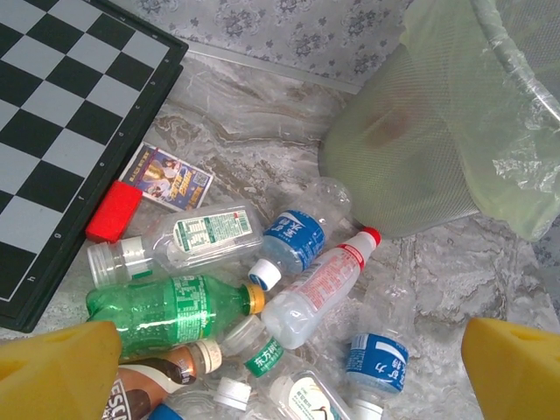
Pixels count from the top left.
Can you tell me whether the checkerboard at (88, 73) or the red block at (114, 214) is farther from the gripper's fingertips? Answer: The checkerboard
Along the image's horizontal axis, which side of the brown Nescafe bottle at (144, 381) do the jaws fall on? Answer: Right
What 3D move in camera directions (left/right, up/down, forward/back) takes the green bottle at (173, 311) to the position of the red block at (114, 214)? Answer: 69 mm left / 83 mm up / 35 mm forward
If you start at the brown Nescafe bottle at (144, 381) and move toward the red block at (114, 214) in the picture, do you go down or up? Answer: Up
